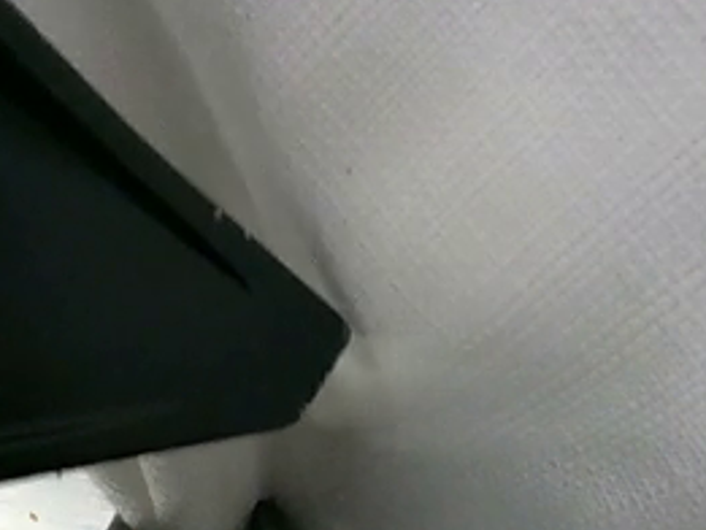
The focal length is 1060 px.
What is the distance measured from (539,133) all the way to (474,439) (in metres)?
0.04

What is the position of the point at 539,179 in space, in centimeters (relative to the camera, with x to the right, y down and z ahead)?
(1.8, -0.8, 10.9)

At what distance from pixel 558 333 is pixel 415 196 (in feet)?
0.07

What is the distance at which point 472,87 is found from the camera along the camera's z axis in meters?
0.11

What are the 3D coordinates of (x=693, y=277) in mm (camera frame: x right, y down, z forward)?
(31, 1, 102)

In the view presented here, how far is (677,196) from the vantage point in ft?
0.33

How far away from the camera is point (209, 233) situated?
94mm

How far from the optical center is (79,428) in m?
0.09

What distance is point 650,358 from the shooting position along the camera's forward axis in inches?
4.20

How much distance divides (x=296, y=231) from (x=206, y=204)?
0.04m

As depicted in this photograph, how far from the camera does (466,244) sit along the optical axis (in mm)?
116

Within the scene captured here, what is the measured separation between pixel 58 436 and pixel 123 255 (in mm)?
17

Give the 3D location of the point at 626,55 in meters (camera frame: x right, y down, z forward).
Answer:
(0.024, -0.018, 0.101)

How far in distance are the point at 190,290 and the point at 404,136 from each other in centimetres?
3.5

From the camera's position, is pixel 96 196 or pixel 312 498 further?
pixel 312 498

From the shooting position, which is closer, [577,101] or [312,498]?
[577,101]

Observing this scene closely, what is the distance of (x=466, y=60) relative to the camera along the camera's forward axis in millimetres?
111

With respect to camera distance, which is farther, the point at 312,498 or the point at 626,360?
the point at 312,498

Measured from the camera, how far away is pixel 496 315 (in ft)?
0.38

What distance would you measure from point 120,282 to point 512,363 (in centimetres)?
4.6

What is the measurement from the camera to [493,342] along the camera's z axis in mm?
117
